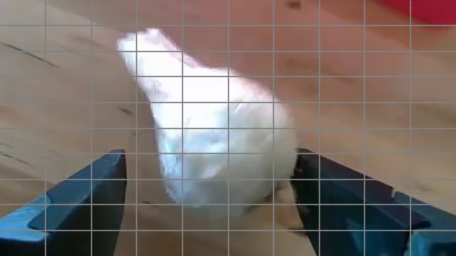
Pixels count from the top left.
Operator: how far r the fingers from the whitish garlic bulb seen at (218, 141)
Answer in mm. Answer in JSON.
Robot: {"estimate_mm": 21}
